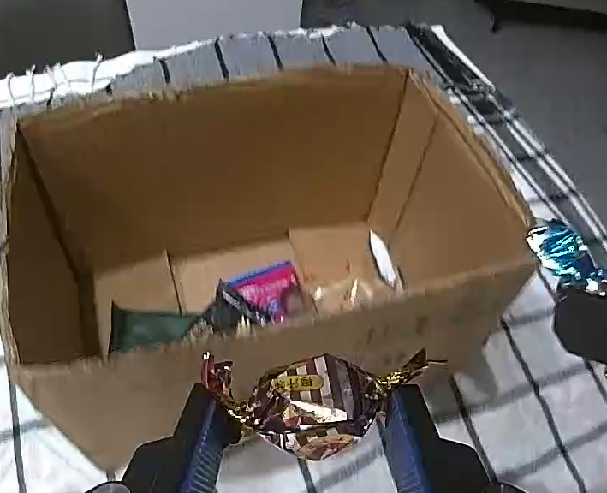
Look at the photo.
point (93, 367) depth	6.6 inches
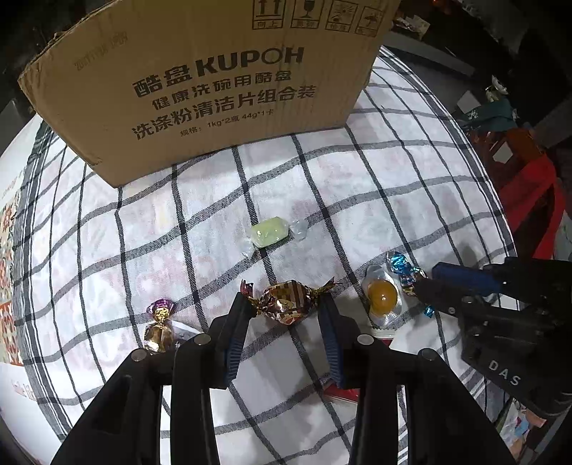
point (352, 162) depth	7.3 inches
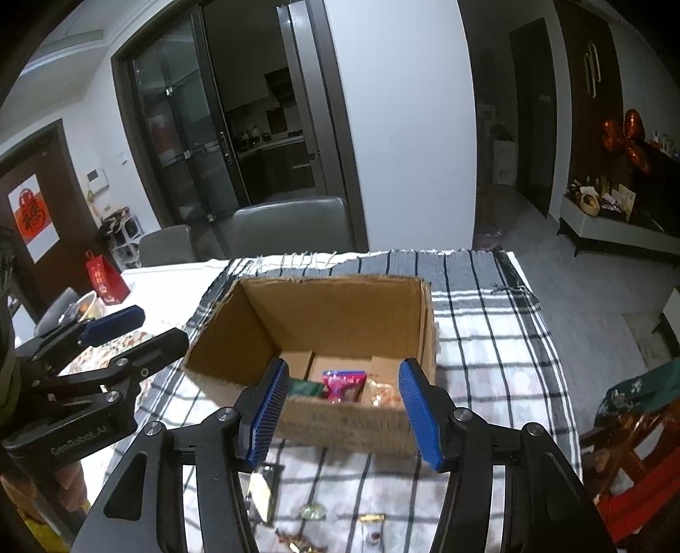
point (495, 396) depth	11.3 inches
